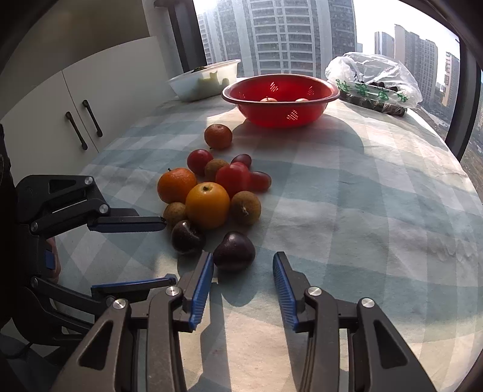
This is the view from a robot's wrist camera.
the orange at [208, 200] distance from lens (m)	0.14
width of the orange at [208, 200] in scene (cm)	3
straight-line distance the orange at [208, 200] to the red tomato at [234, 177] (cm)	3
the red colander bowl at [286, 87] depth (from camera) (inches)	12
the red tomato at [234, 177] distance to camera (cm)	16
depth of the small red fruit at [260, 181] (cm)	17
